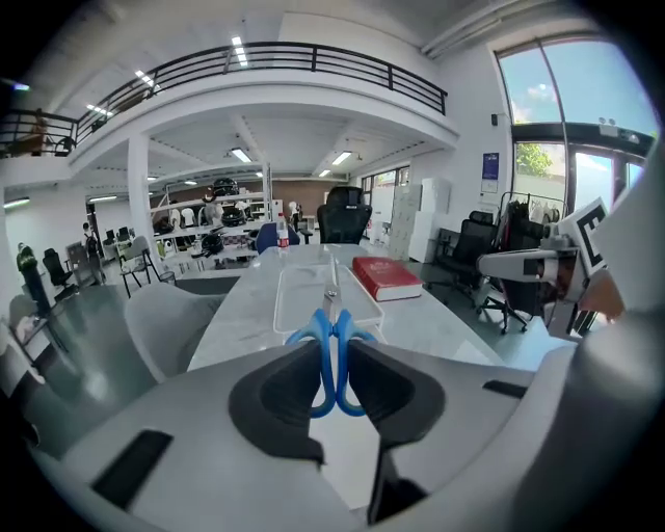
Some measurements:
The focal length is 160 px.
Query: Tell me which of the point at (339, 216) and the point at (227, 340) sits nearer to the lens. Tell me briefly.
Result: The point at (227, 340) is in front.
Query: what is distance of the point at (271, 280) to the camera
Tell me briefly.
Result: About 0.6 m.
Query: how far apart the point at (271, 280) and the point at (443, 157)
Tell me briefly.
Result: ~3.9 m
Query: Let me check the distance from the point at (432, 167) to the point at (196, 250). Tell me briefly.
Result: Approximately 4.7 m.
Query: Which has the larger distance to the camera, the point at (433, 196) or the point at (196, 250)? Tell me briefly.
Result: The point at (433, 196) sits farther back.
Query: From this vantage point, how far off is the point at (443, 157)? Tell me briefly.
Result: Around 2.4 m.
